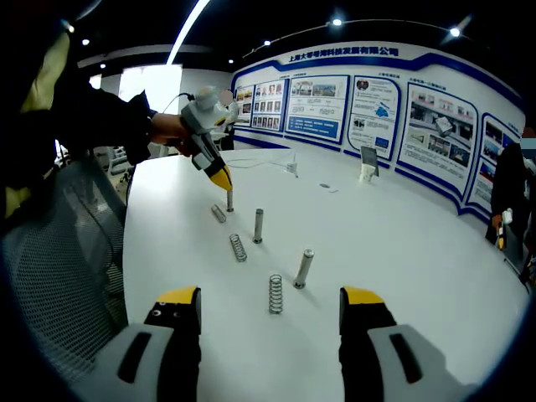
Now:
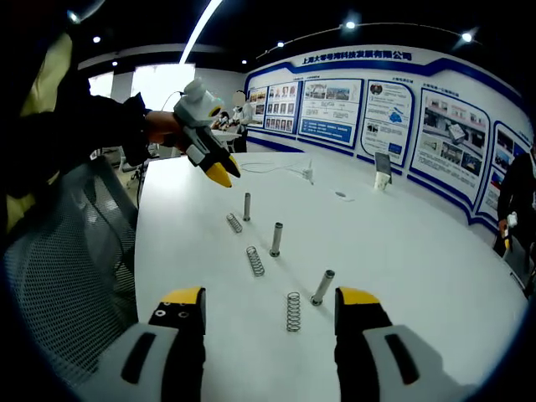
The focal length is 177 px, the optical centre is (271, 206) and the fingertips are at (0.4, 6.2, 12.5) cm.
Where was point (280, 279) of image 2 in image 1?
[262, 264]
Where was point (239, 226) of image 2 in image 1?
[223, 217]
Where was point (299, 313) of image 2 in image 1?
[281, 295]
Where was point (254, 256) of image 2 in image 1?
[237, 243]
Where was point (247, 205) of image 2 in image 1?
[230, 196]
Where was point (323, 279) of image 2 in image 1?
[303, 260]
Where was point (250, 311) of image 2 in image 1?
[233, 295]
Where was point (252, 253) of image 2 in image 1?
[235, 240]
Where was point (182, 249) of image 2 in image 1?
[169, 241]
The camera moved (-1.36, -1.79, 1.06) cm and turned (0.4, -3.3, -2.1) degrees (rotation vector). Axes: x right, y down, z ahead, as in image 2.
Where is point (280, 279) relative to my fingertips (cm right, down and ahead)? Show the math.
In image 1: (262, 264)
Lens distortion: too large to triangulate
Depth ≈ 23.6 cm
Right of the camera ≈ 1.3 cm
Down from the camera ≈ 10.3 cm
From the fingertips = (right, down, depth) − fingertips = (1.3, 10.3, 23.6) − (0.4, 6.2, 12.5) = (0.9, 4.1, 11.1) cm
If I closed now, would that point be between the fingertips? no
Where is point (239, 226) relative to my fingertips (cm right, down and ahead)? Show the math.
In image 1: (223, 217)
Lens distortion: small
Without the rotation = (223, 217) rotated by (-0.4, 3.3, 2.1) degrees = (233, 217)
Shift in y = 217 − 226 = -9 px, too small to triangulate
Depth ≈ 33.5 cm
Right of the camera = (x − centre x) × depth ÷ focal length = (239 − 271) × 33.5 ÷ 177 = -6.1 cm
Down from the camera = (y − centre y) × depth ÷ focal length = (226 − 206) × 33.5 ÷ 177 = 3.8 cm
From the fingertips = (right, down, depth) − fingertips = (-6.1, 3.8, 33.5) − (0.4, 6.2, 12.5) = (-6.5, -2.4, 21.0) cm
If I closed now, would that point be between the fingertips? no
